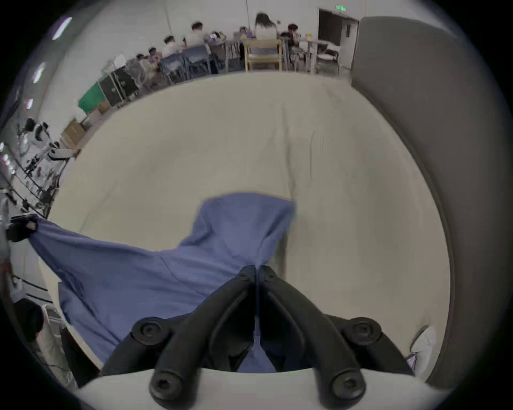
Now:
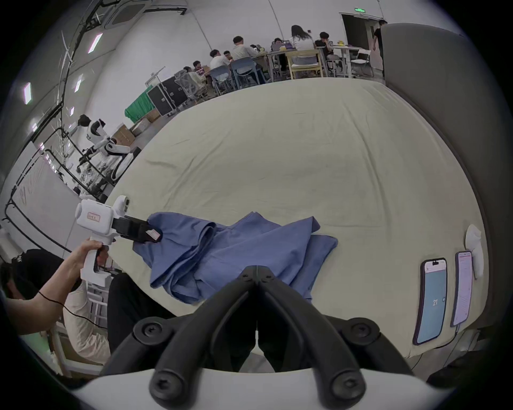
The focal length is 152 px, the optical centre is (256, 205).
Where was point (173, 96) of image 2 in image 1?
[124, 85]
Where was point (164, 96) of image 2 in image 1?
[115, 86]
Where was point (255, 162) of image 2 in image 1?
[132, 235]
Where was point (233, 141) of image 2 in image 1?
[123, 184]
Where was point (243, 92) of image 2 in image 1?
[174, 90]
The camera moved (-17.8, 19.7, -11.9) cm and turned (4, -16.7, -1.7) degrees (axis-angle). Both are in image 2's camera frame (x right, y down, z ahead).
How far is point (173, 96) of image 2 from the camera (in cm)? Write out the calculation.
Same point in image 1: (124, 85)
Lens distortion: too large to triangulate
Estimated depth ≈ 383.1 cm
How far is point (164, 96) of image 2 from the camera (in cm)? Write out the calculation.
Same point in image 1: (115, 86)
Lens distortion: too large to triangulate
Estimated depth ≈ 352.3 cm
